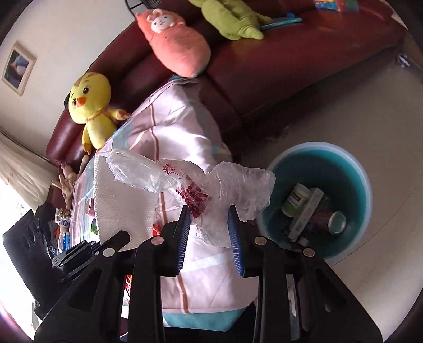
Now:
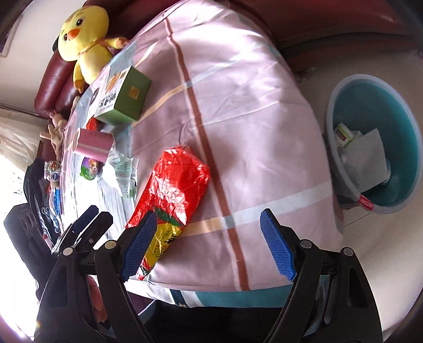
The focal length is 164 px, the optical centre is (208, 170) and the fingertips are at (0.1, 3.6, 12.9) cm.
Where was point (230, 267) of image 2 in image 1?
[179, 298]
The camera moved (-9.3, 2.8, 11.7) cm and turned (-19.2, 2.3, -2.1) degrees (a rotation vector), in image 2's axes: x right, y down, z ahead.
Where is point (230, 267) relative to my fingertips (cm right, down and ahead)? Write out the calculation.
Match in image 1: (179, 298)
Lens distortion: too large to triangulate
Depth ≈ 15.9 cm
Right of the camera ≈ 2.5 cm
Down from the camera ≈ 11.0 cm
From the fingertips = (right, down, depth) − fingertips = (2.5, 11.0, 15.9) − (0.1, 3.6, 12.9) = (2.4, 7.4, 3.0) cm
If I closed now, would that point be between the fingertips? no
